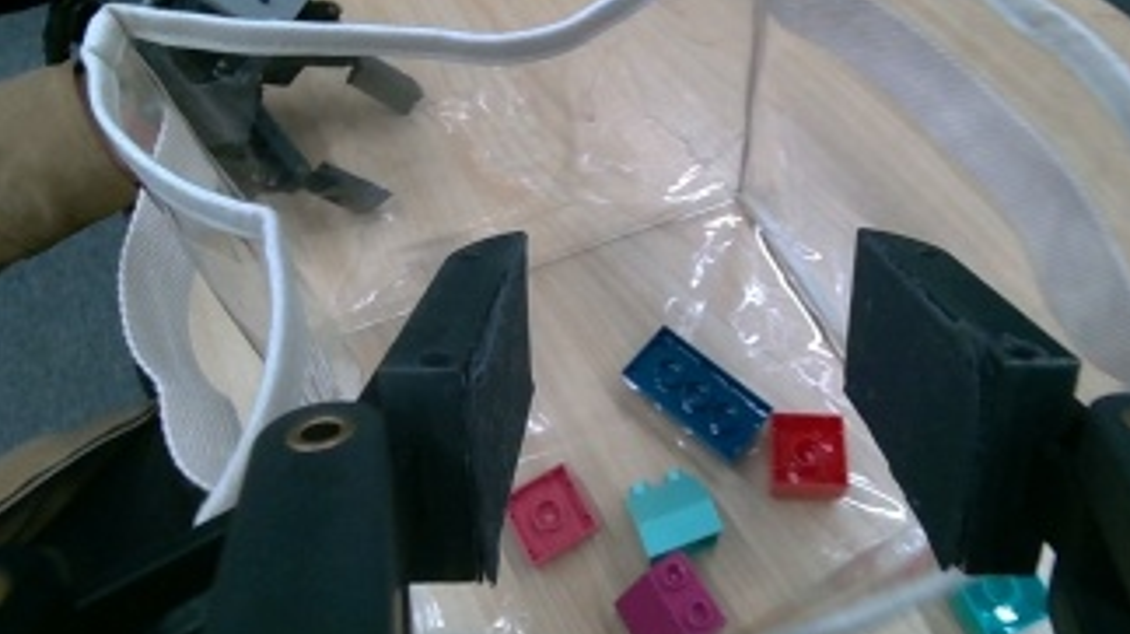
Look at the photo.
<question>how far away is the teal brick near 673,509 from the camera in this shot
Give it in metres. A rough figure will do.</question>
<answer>About 0.30m</answer>
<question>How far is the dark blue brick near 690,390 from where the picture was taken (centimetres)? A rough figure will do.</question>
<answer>About 35cm</answer>
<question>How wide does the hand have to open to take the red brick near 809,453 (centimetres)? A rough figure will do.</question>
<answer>About 3cm</answer>
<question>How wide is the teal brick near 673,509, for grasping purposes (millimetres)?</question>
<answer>About 33mm</answer>
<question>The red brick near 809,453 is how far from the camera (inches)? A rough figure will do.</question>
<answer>About 13in</answer>
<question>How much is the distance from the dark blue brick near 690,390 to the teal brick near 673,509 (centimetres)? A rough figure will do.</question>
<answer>About 6cm</answer>
